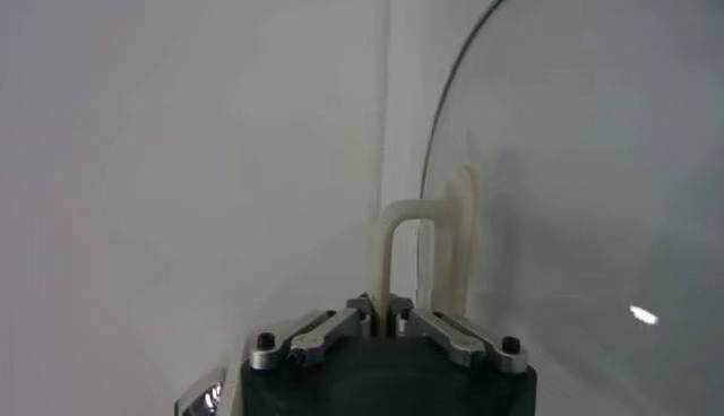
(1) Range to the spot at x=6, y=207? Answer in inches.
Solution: about 17.8 in
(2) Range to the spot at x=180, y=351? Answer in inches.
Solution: about 21.5 in
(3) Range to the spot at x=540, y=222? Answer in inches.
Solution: about 6.6 in
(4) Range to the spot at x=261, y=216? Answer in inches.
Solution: about 19.8 in
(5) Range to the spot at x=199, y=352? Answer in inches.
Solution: about 21.7 in
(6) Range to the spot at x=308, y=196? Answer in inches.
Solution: about 19.8 in
